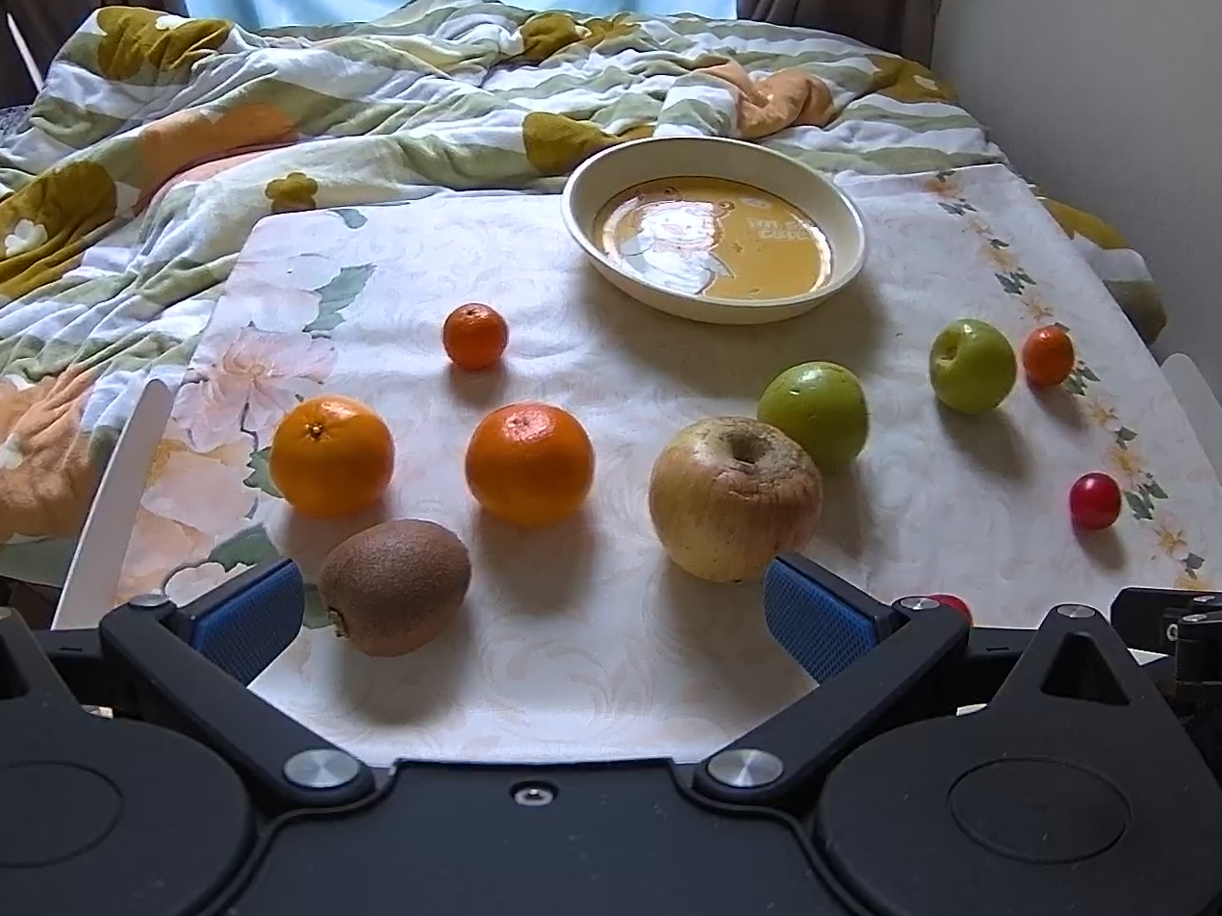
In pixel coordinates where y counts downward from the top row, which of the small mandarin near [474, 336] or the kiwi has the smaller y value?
the small mandarin

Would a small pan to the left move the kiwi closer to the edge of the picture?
no

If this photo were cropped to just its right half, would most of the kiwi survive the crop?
no

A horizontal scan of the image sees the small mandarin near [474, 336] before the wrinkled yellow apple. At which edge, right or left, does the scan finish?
right

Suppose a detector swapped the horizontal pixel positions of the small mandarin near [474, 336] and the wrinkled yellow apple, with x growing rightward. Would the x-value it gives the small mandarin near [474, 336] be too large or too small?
too large

